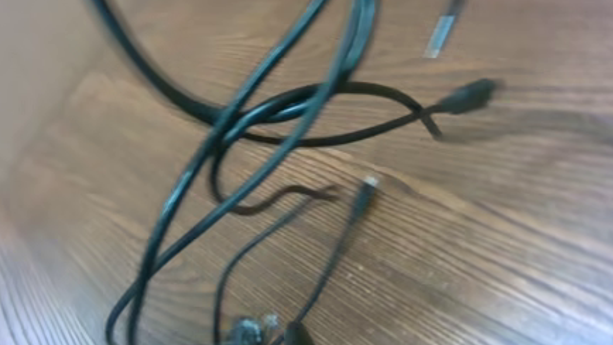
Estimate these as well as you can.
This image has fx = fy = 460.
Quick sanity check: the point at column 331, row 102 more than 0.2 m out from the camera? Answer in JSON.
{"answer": true}
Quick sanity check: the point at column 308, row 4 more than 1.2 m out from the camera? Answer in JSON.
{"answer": false}
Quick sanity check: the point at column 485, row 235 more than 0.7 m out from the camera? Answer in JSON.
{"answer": false}
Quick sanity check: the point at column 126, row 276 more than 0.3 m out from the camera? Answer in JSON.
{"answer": true}
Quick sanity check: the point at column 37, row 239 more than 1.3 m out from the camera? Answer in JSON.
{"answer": false}
